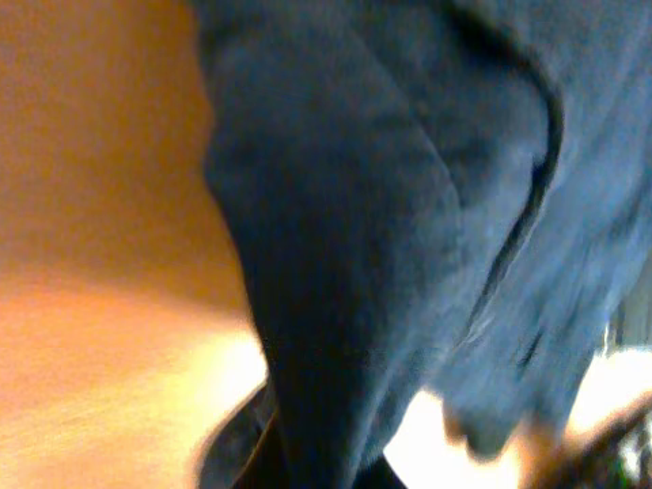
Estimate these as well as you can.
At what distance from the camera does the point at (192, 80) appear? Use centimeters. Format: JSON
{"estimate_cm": 18.6}
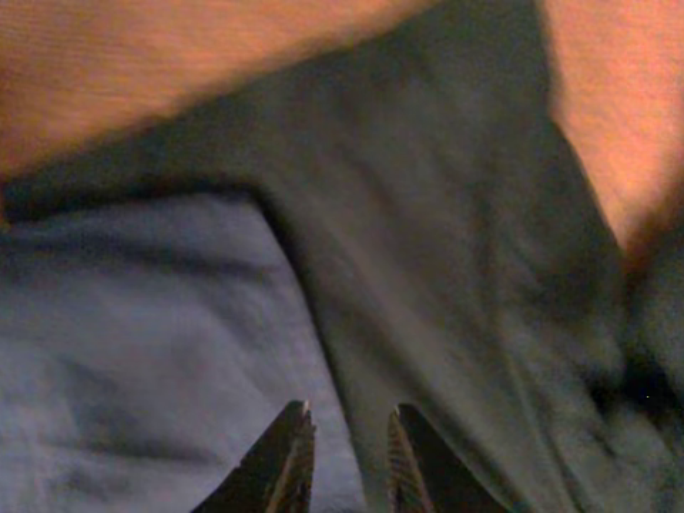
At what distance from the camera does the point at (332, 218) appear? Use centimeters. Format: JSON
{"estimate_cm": 21.3}
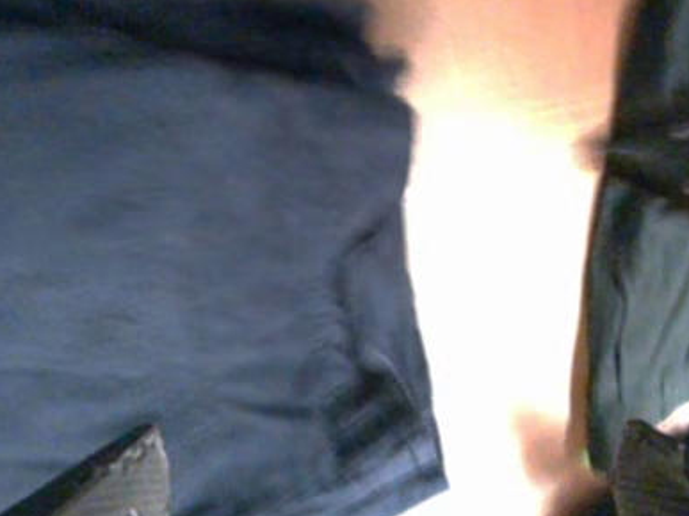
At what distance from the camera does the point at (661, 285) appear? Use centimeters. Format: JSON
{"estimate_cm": 42.8}
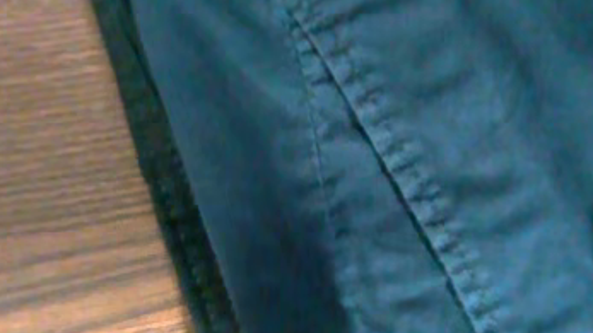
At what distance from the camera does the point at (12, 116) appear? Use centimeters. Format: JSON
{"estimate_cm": 15.2}
